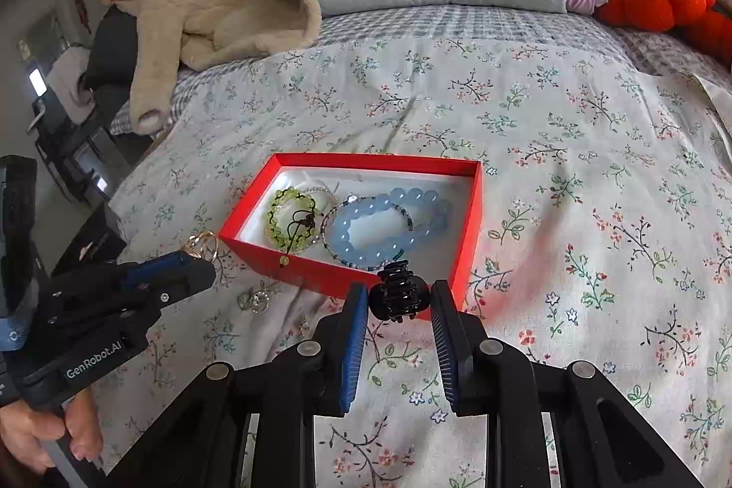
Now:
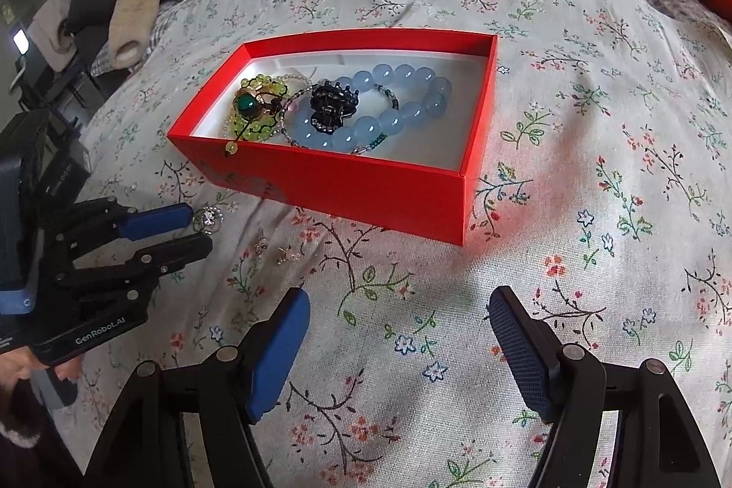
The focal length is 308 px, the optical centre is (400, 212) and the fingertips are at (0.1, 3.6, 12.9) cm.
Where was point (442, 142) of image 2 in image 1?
[443, 249]
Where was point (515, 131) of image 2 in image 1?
[500, 229]
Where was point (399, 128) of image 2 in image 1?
[414, 244]
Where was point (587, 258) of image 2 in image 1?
[553, 330]
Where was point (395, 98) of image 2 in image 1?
[409, 217]
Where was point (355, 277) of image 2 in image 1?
[379, 352]
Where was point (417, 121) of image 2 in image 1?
[427, 237]
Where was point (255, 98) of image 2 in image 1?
[293, 215]
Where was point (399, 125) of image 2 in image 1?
[414, 243]
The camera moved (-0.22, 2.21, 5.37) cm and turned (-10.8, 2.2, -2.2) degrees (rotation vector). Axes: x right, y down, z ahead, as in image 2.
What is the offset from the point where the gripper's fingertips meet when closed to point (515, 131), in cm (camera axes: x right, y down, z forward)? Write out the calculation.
In image 1: (500, 229)
Lens distortion: too large to triangulate
Depth by eye: about 17.3 cm
Right of the camera: about 7.0 cm
Down from the camera: about -4.9 cm
Offset = (right, down, depth) - fingertips = (7.0, -4.9, 17.3) - (0.1, 3.6, 12.9) = (6.9, -8.5, 4.4) cm
If I closed now, would that point be between the fingertips? no
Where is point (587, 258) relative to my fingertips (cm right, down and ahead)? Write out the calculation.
In image 1: (553, 330)
Lens distortion: large, but it has little effect on this depth
With the camera's turn undone = (553, 330) rotated by (10.8, -2.2, 2.2) degrees = (528, 271)
Disparity in x = 528 - 587 = -59 px
Pixels from centre = 528 - 400 = 128 px
Depth = (focal length * move right - pixels from centre * move ahead) / disparity = (308 * (-0.22) - 128 * 5.37) / (-59) = (-67.76 - 687.36) / (-59) = -755.12 / (-59) = 12.8 cm
Right of the camera: about 9.0 cm
Down from the camera: about 2.3 cm
Offset = (right, down, depth) - fingertips = (9.0, 2.3, 12.8) - (0.1, 3.6, 12.9) = (8.9, -1.3, -0.1) cm
If I closed now, would that point be between the fingertips? no
